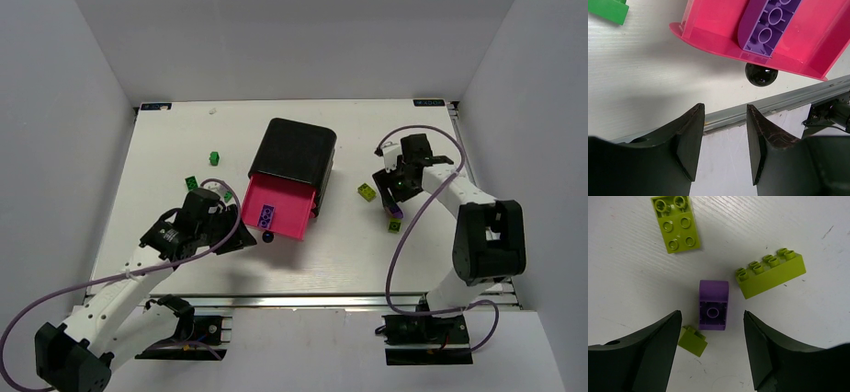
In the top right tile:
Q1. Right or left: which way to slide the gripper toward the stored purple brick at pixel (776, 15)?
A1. Right for the stored purple brick at pixel (776, 15).

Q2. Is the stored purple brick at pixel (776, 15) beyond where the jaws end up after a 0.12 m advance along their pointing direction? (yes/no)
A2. No

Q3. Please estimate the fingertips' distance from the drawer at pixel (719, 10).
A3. 77 mm in a straight line.

